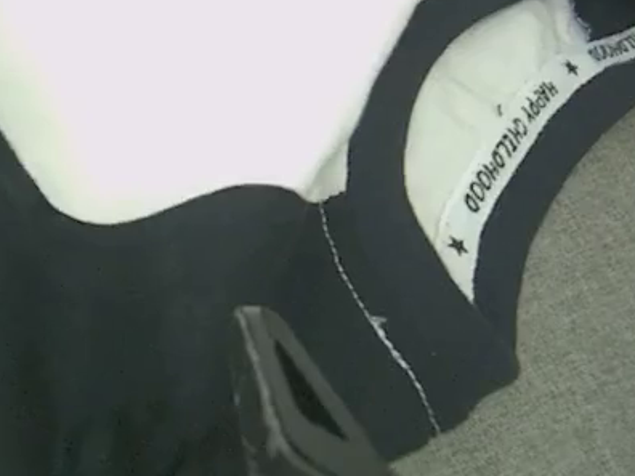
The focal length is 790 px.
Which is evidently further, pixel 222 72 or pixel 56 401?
pixel 222 72

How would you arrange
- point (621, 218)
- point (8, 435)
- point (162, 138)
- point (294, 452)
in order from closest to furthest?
1. point (294, 452)
2. point (8, 435)
3. point (162, 138)
4. point (621, 218)

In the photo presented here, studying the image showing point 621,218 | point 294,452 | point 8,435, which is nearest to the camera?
point 294,452

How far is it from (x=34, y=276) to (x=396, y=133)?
92 millimetres

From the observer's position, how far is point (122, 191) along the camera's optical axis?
16.3 cm

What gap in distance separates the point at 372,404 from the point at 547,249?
7.6 cm

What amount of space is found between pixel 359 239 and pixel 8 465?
86 millimetres

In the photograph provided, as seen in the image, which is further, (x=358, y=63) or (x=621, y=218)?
(x=621, y=218)

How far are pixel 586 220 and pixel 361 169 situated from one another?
7.2cm

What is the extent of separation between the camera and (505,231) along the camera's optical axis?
0.660ft

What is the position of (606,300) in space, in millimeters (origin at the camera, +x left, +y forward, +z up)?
(-69, 218, -15)

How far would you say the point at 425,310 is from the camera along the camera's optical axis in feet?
0.55

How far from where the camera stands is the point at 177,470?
143 mm

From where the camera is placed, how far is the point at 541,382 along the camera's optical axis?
0.654 ft

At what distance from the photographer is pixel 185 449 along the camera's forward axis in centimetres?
14.3

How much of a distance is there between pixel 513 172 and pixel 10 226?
0.13 m

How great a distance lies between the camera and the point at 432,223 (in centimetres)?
19.4

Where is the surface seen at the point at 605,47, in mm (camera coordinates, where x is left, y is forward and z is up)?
(-77, 241, 53)

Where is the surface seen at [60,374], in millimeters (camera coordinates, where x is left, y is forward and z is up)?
(45, 134, -25)

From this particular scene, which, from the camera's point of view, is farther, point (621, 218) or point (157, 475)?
point (621, 218)

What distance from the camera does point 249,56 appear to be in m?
0.19

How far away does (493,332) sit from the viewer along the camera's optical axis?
170mm

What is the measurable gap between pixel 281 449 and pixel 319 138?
10.4cm
